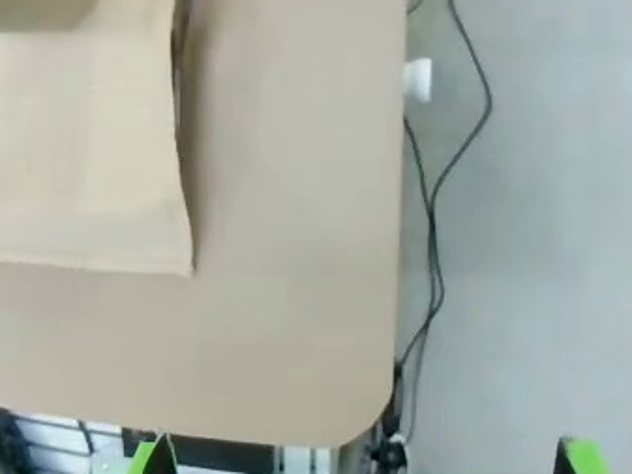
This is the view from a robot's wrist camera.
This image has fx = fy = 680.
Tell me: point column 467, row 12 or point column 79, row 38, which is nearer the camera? Point column 79, row 38
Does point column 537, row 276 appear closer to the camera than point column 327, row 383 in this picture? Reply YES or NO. NO
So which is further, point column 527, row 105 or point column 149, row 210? Point column 527, row 105
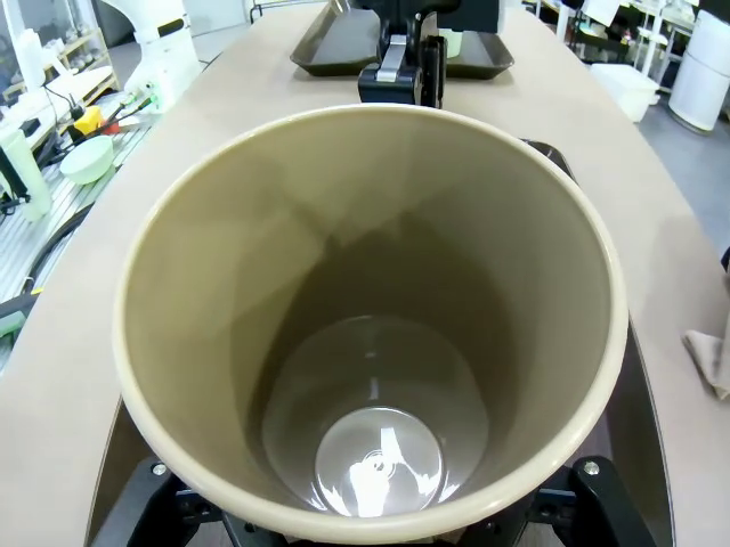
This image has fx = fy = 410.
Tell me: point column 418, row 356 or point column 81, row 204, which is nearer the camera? Point column 418, row 356
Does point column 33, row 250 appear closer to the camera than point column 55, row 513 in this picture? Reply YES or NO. NO
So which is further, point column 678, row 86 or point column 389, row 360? Point column 678, row 86
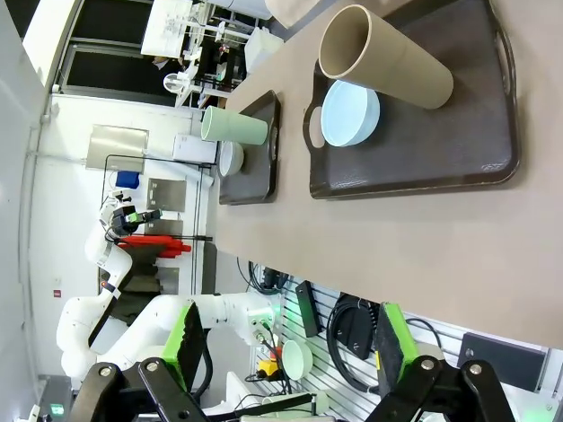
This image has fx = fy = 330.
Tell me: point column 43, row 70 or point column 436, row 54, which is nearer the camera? Point column 436, row 54
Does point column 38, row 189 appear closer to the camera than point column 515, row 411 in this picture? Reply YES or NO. NO
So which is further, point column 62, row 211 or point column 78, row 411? Point column 62, row 211
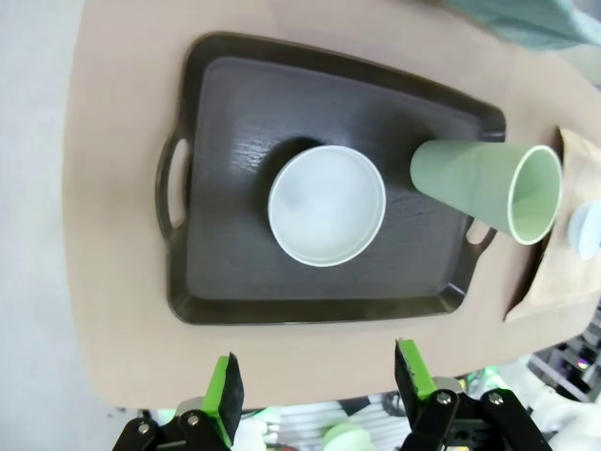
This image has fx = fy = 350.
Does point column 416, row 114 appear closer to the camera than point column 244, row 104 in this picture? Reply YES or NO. NO
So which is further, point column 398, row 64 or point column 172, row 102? Point column 398, row 64
